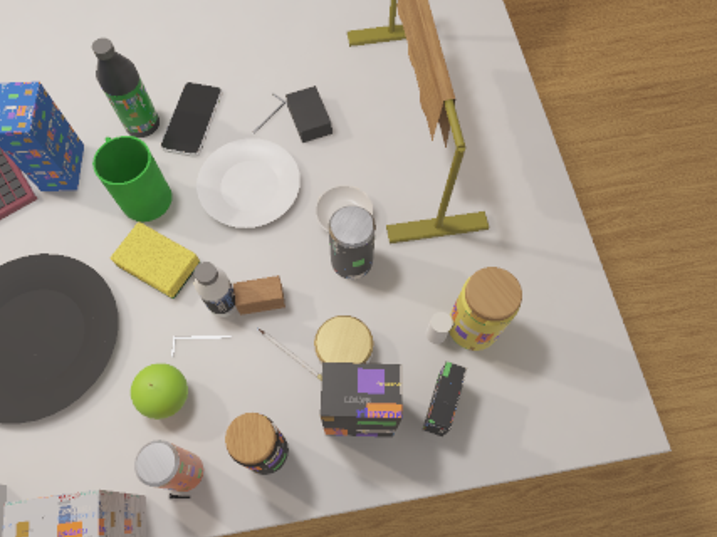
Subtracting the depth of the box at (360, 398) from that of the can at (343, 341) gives 6.2 in.
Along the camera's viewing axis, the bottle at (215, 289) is 31.9 in out.
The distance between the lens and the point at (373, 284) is 36.2 in.
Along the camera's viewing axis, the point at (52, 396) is 32.7 in out.
